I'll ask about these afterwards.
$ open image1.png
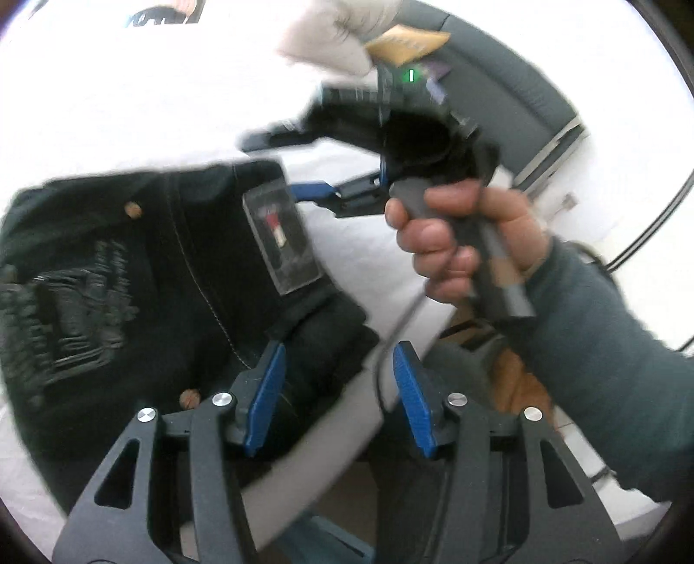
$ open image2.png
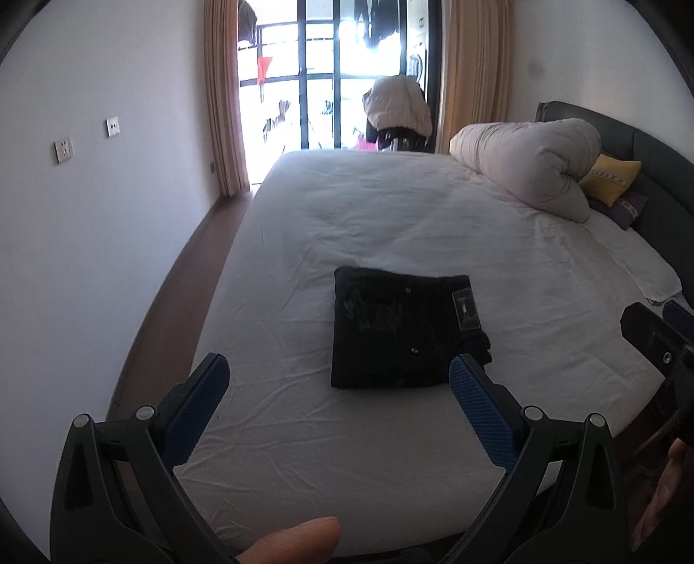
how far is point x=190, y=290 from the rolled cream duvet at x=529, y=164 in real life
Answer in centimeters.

Around 184 cm.

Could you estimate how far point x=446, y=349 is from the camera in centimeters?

Around 36 cm.

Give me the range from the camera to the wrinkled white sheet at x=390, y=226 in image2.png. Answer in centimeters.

Around 68 cm.

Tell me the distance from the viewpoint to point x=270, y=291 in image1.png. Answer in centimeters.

Around 18 cm.

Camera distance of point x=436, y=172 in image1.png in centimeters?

Around 15 cm.

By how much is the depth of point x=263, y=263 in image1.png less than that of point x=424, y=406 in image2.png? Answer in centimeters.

13 cm.

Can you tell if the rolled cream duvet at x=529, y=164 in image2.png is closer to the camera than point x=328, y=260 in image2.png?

No.

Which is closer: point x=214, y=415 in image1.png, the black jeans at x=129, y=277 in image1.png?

Point x=214, y=415 in image1.png.

